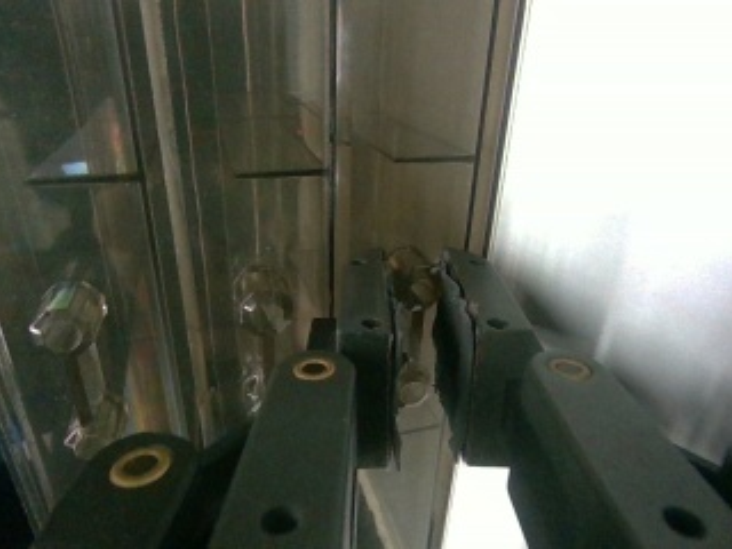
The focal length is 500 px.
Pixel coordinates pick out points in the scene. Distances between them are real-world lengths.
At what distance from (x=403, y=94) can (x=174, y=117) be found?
0.122ft

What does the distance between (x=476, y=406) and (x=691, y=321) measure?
3.1 centimetres

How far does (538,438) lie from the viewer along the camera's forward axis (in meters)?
0.061

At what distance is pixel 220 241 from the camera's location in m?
0.084

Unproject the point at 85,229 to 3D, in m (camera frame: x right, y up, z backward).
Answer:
(-0.045, 0.007, -0.078)

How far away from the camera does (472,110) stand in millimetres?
85

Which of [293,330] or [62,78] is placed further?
[293,330]

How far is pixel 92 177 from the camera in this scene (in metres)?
0.076

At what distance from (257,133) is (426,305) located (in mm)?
41

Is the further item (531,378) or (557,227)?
(557,227)

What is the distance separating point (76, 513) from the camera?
48 mm

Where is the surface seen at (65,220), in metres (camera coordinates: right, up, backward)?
(-0.047, 0.008, -0.077)

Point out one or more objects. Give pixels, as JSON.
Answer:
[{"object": "small clear drawer knob", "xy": [410, 280]}]

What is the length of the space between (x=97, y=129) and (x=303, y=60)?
0.033m

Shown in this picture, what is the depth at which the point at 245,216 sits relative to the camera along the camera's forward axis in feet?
0.275

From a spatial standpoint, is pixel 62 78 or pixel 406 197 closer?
pixel 62 78

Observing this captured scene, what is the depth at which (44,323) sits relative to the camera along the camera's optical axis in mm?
75

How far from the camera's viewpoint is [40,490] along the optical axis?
0.312 ft
